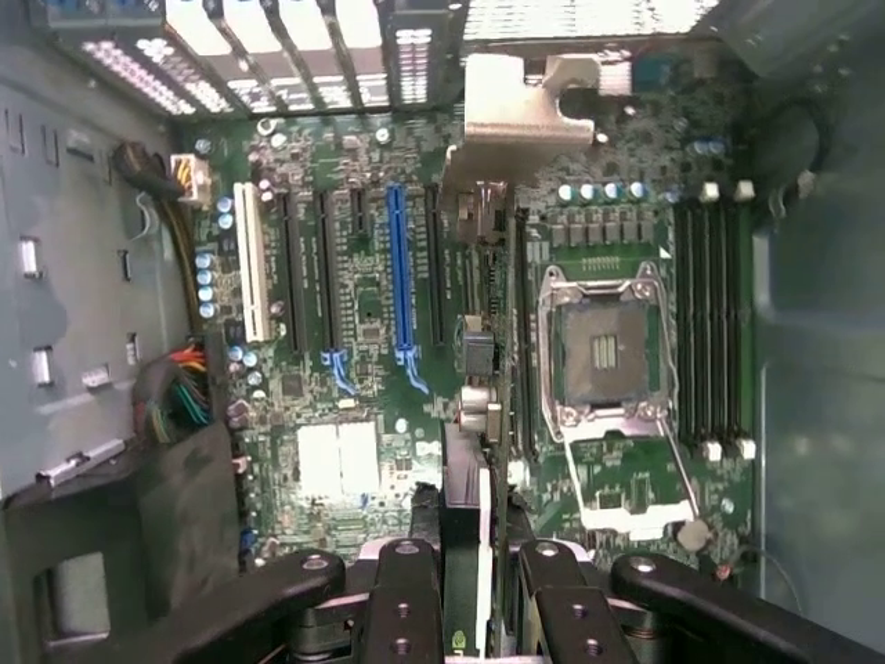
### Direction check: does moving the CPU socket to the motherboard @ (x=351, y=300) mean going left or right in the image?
Left.

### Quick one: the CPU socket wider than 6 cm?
Yes.

